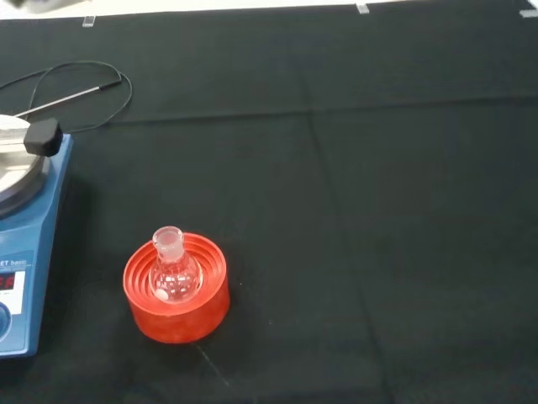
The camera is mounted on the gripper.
Query: In a right-to-left scan of the image, is the round-bottom flask met after or before the midpoint?
Result: after
Query: As a diptych made by cutting this image in two, which panel shows the round-bottom flask, left or right?
Result: left
